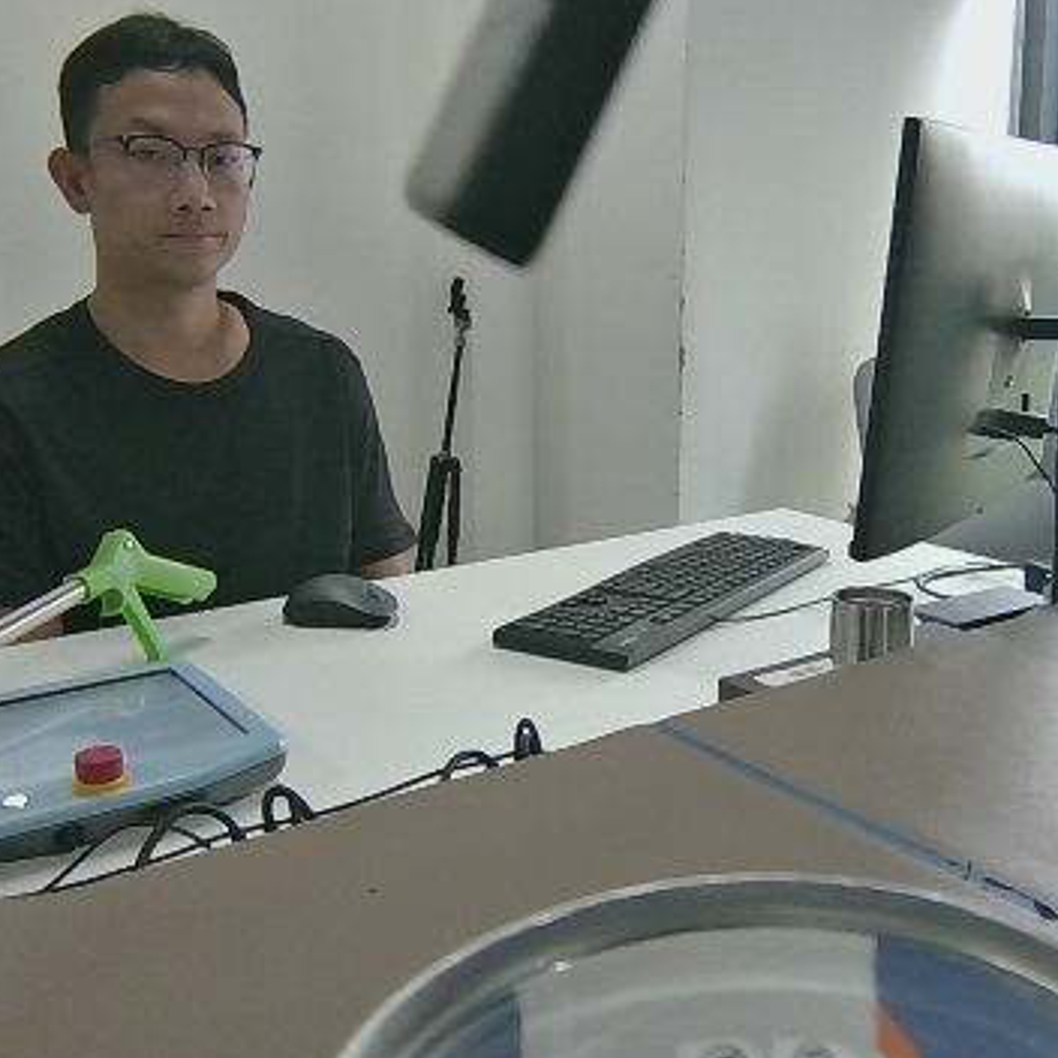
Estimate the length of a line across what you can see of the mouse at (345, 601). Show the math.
Physical size: about 9.9 cm
Edges: (287, 601), (395, 601)
Size in the image = 395 - 287 = 108 px
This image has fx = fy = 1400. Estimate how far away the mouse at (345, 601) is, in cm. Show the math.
Distance from the camera = focal length * physical size / size in the image = 1400 * 9.9 / 108 = 128.3 cm
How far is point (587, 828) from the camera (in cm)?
65.5
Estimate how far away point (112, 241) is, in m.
1.36
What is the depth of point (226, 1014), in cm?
49.9
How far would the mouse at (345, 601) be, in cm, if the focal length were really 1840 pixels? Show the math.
Distance from the camera = focal length * physical size / size in the image = 1840 * 9.9 / 108 = 168.7 cm
